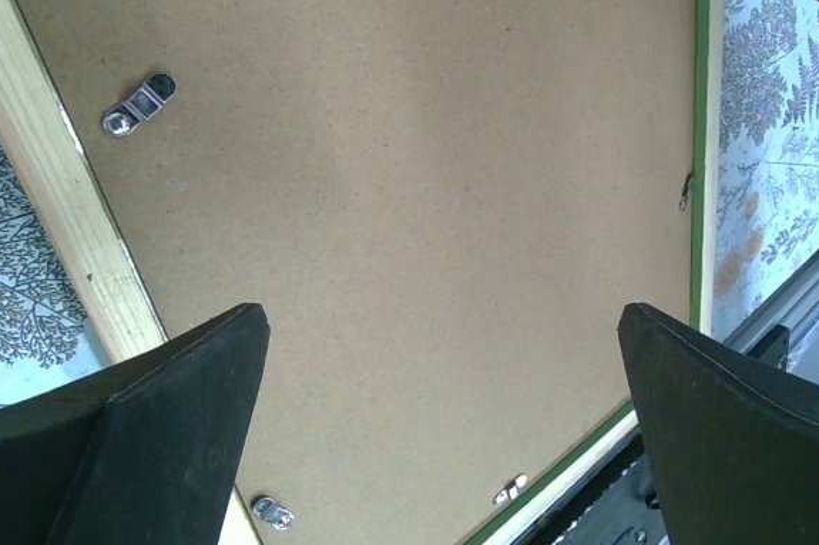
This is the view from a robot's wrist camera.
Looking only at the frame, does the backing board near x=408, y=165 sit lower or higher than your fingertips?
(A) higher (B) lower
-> (A)
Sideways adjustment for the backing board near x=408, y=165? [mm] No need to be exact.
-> left: 16 mm
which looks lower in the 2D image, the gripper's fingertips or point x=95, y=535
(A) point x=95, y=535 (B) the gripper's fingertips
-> (A)
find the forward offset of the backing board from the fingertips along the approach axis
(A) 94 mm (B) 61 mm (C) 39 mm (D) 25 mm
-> (A)
